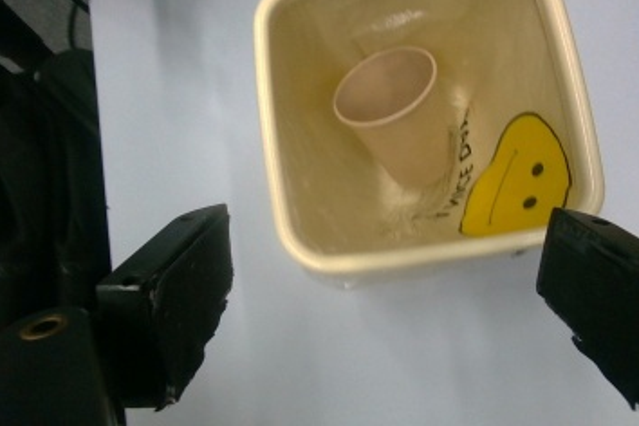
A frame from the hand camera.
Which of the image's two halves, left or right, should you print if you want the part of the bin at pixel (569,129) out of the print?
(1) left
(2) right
1
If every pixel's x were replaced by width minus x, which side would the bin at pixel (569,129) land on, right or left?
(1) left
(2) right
1
